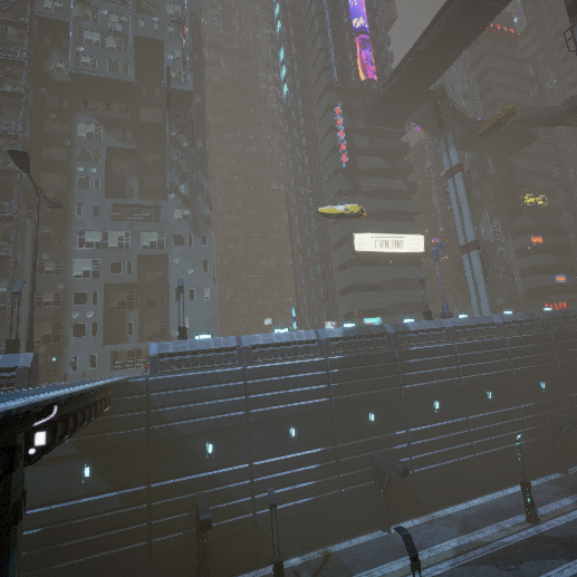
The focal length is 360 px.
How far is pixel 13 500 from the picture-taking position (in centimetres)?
922

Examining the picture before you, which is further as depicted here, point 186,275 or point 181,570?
point 186,275

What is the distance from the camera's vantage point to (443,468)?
27362 mm

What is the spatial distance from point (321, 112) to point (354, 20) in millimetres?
16620

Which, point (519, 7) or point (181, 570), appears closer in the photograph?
point (181, 570)

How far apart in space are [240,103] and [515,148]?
51.2m

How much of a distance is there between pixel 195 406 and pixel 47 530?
9.10m

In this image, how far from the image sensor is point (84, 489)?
20.7 meters

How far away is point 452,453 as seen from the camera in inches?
1096

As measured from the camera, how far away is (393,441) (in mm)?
26554

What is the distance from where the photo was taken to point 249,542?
2261cm

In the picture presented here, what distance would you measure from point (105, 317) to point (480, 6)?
150 ft

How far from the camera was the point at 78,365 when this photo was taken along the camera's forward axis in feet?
112

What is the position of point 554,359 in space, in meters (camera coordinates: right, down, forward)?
(25.43, 6.77, 33.16)

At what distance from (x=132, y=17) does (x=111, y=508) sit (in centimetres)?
4653

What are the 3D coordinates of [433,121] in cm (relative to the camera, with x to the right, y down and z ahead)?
(1921, -2216, 4540)

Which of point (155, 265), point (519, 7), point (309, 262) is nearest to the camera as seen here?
point (155, 265)

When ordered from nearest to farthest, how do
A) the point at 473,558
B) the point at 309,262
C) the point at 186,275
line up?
the point at 473,558
the point at 186,275
the point at 309,262

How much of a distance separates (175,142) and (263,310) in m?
33.7

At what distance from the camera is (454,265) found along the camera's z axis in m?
53.8

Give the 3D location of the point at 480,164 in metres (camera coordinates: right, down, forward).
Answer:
(28.86, -18.65, 51.49)

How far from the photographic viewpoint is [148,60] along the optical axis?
42.0m

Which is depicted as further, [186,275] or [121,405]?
[186,275]
